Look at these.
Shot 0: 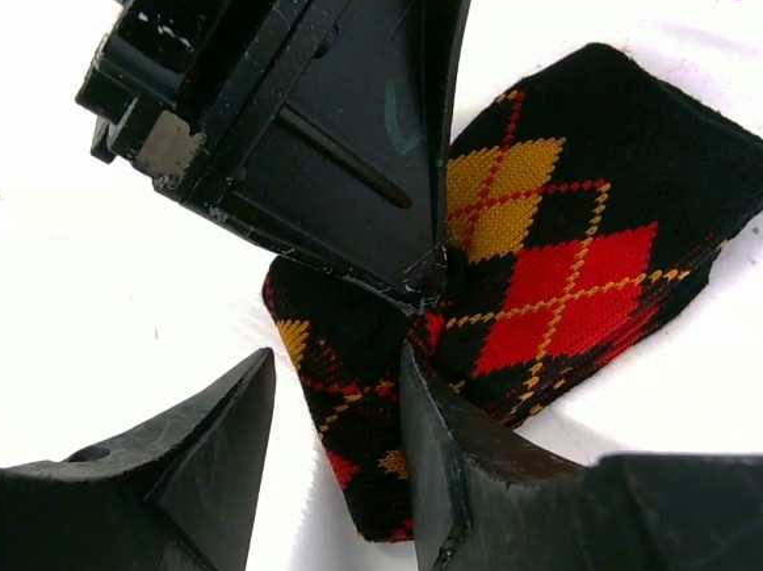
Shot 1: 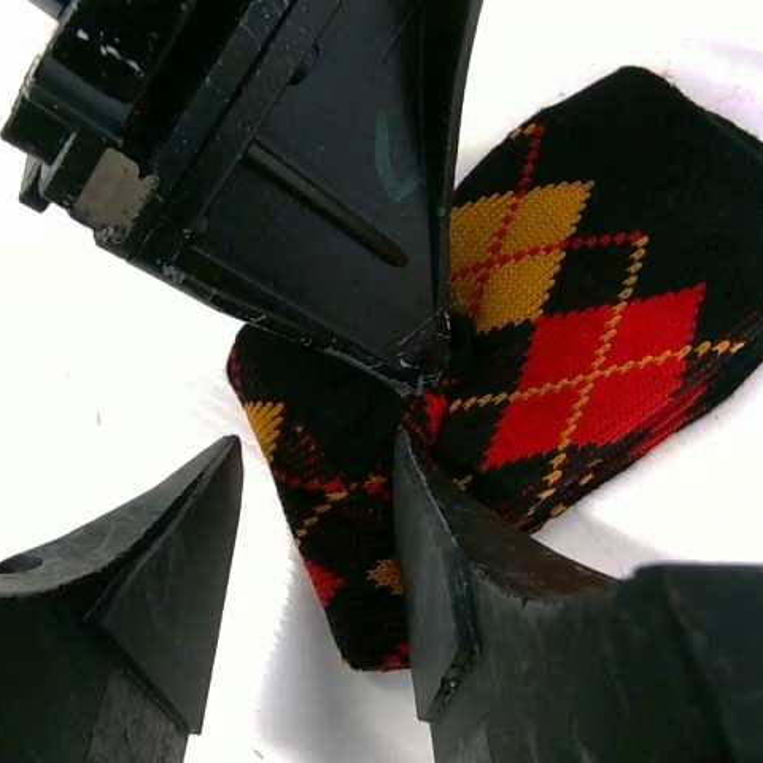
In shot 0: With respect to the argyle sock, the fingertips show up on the left side of the frame.
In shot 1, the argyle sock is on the right.
